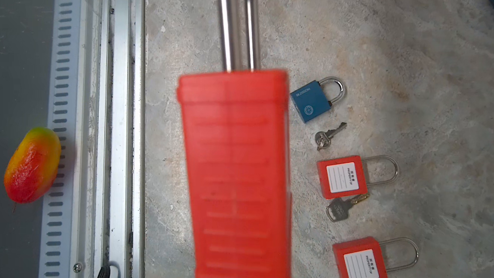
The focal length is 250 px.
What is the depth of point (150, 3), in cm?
35.1
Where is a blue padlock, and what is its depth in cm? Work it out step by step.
Location: (311, 103)
Edge pixels: (296, 108), (343, 83)
Span in pixels = sqrt((343 - 296)^2 + (108 - 83)^2) = 53 px
Actual span: about 6.7 cm
Distance from the camera = focal length * actual span / span in pixels = 250 * 6.7 / 53 = 31.6 cm
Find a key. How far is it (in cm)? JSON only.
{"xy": [336, 211], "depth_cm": 29.1}
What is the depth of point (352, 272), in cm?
26.5
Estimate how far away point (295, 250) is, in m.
0.292
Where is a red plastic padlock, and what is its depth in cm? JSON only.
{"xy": [251, 275], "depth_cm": 5.2}
